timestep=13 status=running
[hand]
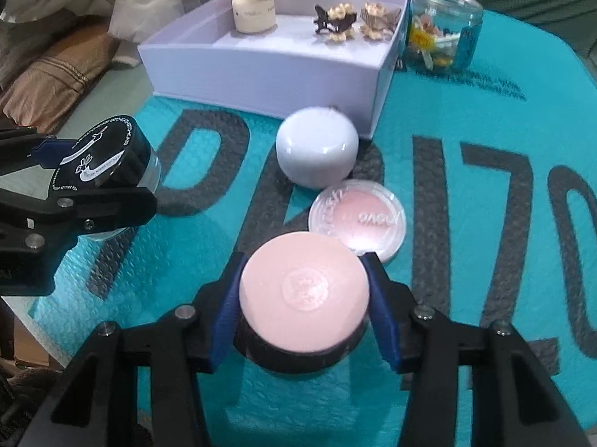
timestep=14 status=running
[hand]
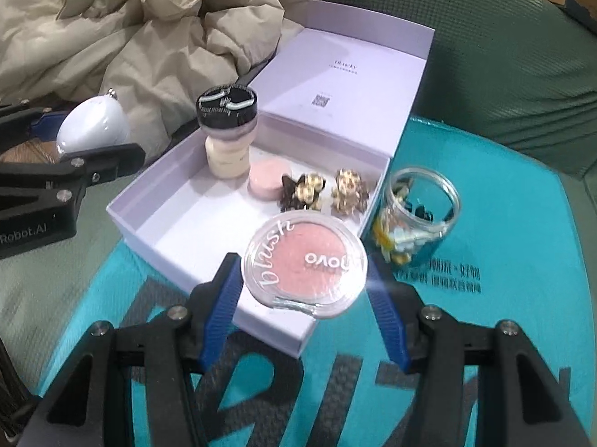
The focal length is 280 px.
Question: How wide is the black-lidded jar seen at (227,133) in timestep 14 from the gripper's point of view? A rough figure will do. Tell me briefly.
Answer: 0.05 m

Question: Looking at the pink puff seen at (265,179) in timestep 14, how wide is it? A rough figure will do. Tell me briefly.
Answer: About 0.04 m.

